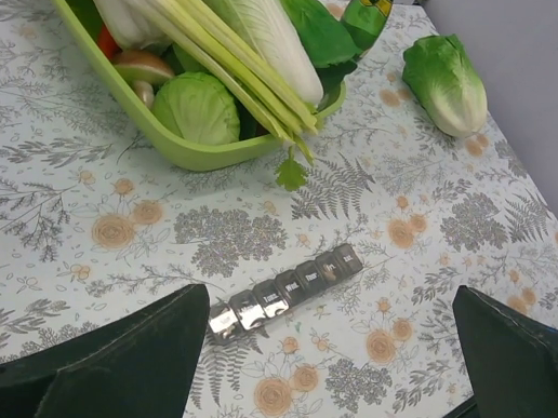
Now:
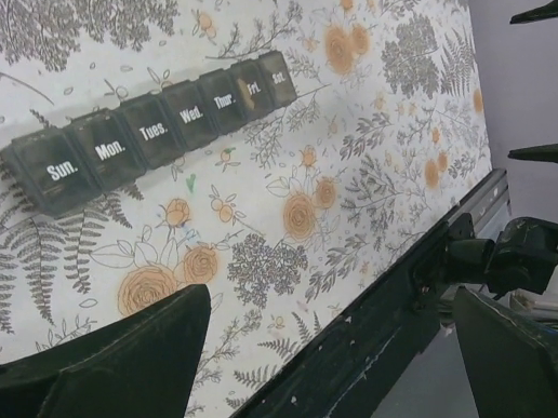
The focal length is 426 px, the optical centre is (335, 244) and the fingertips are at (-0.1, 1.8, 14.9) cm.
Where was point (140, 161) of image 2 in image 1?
[264, 314]
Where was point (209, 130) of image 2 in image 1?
[305, 294]
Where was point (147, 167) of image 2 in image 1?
[270, 319]
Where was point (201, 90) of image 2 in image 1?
[297, 273]
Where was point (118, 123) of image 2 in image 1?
[252, 295]
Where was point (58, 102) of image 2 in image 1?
[228, 291]
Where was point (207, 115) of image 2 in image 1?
[302, 285]
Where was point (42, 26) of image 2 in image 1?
[223, 259]
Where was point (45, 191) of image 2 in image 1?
[219, 333]
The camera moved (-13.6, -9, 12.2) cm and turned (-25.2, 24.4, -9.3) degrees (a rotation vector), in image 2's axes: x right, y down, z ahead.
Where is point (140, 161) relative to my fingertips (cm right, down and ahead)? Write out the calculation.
In image 1: (264, 314)
Lens distortion: small
Without the rotation = (264, 314) rotated by (25.2, -24.4, 9.3) degrees = (44, 82)
Disparity in x = 44 - 140 = -96 px
Pixels from centre = 44 - 335 = -291 px
Depth = (focal length × move right - pixels from centre × move ahead) / disparity = (426 × (-13.6) - (-291) × 12.2) / (-96) = (-5793.6 - (-3550.2)) / (-96) = -2243.4 / (-96) = 23.4 cm
Right of the camera = (x - centre x) × depth / focal length = (140 - 335) × 23.4 / 426 = -10.7 cm
Down from the camera = (y - centre y) × depth / focal length = (161 - 244) × 23.4 / 426 = -4.6 cm
From the fingertips = (right, down, depth) - fingertips = (-10.7, -4.6, 23.4) - (-0.1, 1.8, 14.9) = (-10.6, -6.4, 8.5) cm
Between the fingers? no
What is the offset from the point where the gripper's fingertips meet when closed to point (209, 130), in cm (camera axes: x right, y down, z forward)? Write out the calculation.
In image 1: (305, 294)
Lens distortion: small
Without the rotation = (305, 294) rotated by (25.2, -24.4, 9.3) degrees = (102, 68)
Disparity in x = 102 - 209 = -107 px
Pixels from centre = 102 - 335 = -233 px
Depth = (focal length × move right - pixels from centre × move ahead) / disparity = (426 × (-13.6) - (-233) × 12.2) / (-107) = (-5793.6 - (-2842.6)) / (-107) = -2951 / (-107) = 27.6 cm
Right of the camera = (x - centre x) × depth / focal length = (209 - 335) × 27.6 / 426 = -8.2 cm
Down from the camera = (y - centre y) × depth / focal length = (130 - 244) × 27.6 / 426 = -7.4 cm
From the fingertips = (right, down, depth) - fingertips = (-8.2, -7.4, 27.6) - (-0.1, 1.8, 14.9) = (-8.1, -9.2, 12.7) cm
Between the fingers? no
